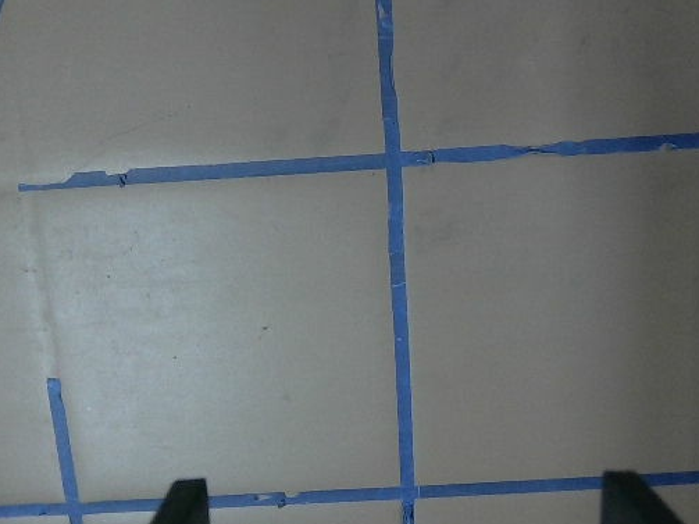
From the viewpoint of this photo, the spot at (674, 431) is 46.0 cm away.
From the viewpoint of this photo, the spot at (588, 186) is 42.6 cm away.
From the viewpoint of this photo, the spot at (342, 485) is 47.2 cm away.
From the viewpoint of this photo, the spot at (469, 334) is 44.7 cm away.
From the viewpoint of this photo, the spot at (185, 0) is 40.6 cm away.
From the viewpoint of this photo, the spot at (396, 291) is 44.2 cm away.
